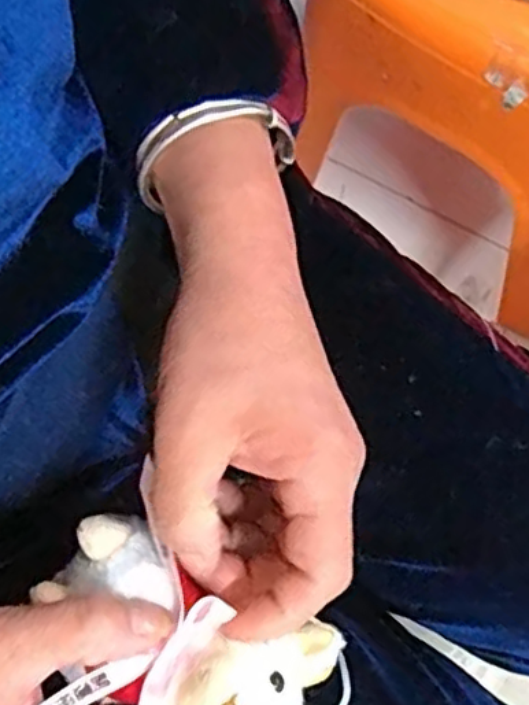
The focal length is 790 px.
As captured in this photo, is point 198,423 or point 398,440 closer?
point 198,423

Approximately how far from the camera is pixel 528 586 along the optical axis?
34.4cm

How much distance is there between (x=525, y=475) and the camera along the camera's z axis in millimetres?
347

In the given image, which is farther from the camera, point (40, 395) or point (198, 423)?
point (40, 395)

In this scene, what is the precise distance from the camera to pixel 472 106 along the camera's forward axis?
60.9 centimetres

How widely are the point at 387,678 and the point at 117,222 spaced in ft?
0.77

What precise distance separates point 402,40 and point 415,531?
40.0 centimetres

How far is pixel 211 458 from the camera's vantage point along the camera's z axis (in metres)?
0.27

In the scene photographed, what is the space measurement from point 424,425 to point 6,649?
0.649 feet

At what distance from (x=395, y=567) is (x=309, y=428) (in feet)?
0.49

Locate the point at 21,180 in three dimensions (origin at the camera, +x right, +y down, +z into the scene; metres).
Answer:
(-0.087, -0.061, 0.291)

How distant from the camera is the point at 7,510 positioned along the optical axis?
0.37 m

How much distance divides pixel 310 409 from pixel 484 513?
0.12 meters

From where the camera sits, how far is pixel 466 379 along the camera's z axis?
0.37 meters

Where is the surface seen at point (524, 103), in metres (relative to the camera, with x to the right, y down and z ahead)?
(0.191, -0.181, 0.577)

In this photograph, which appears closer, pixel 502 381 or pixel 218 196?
pixel 218 196

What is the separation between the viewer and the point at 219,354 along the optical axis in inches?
10.73

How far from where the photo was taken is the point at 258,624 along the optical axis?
0.28 metres

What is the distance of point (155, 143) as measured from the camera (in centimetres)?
31.9

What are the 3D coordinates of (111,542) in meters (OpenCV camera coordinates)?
(-0.057, 0.072, 0.301)
